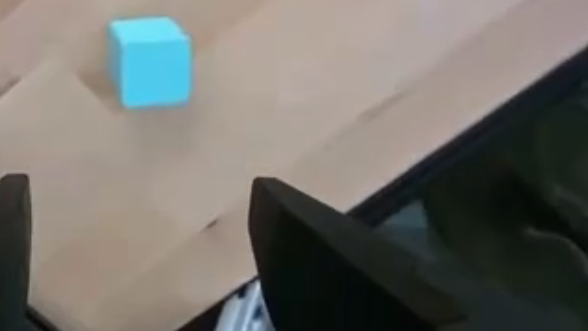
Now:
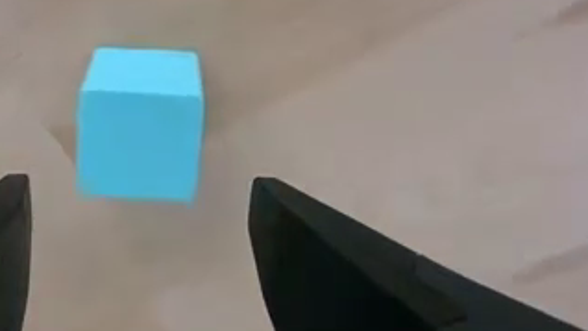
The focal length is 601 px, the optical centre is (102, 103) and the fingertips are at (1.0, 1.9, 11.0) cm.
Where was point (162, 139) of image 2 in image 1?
[171, 65]
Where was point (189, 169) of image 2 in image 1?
[184, 81]
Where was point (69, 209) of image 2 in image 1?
[95, 131]
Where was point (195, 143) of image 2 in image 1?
[186, 65]
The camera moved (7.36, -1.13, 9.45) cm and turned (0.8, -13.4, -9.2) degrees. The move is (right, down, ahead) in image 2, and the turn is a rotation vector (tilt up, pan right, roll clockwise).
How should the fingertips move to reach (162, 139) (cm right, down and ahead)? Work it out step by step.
In image 1: (171, 65)
Lens distortion: small
Without the rotation = (171, 65) rotated by (-0.8, 13.4, 9.2) degrees = (324, 95)
Disparity in x = 324 - 162 = 162 px
Pixels from centre = 324 - 102 = 222 px
Depth = (focal length * move right - pixels from centre * move ahead) / disparity = (601 * 7.36 - 222 * 9.45) / 162 = (4423.36 - 2097.9) / 162 = 2325.46 / 162 = 14.4 cm
Right of the camera = (x - centre x) * depth / focal length = (162 - 102) * 14.4 / 601 = 1.4 cm
Down from the camera = (y - centre y) * depth / focal length = (139 - 103) * 14.4 / 601 = 0.9 cm
Offset = (right, down, depth) - fingertips = (1.4, 0.9, 14.4) - (1.0, 1.9, 11.0) = (0.4, -1.0, 3.4) cm
Between the fingers? no
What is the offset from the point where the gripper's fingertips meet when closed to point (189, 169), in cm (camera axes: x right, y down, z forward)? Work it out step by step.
In image 1: (184, 81)
Lens distortion: small
Without the rotation = (184, 81) rotated by (-0.8, 13.4, 9.2) degrees = (336, 114)
Disparity in x = 336 - 189 = 147 px
Pixels from centre = 336 - 102 = 234 px
Depth = (focal length * move right - pixels from centre * move ahead) / disparity = (601 * 7.36 - 234 * 9.45) / 147 = (4423.36 - 2211.3) / 147 = 2212.06 / 147 = 15.0 cm
Right of the camera = (x - centre x) * depth / focal length = (189 - 102) * 15.0 / 601 = 2.2 cm
Down from the camera = (y - centre y) * depth / focal length = (169 - 103) * 15.0 / 601 = 1.6 cm
Offset = (right, down, depth) - fingertips = (2.2, 1.6, 15.0) - (1.0, 1.9, 11.0) = (1.2, -0.3, 4.0) cm
Between the fingers? no
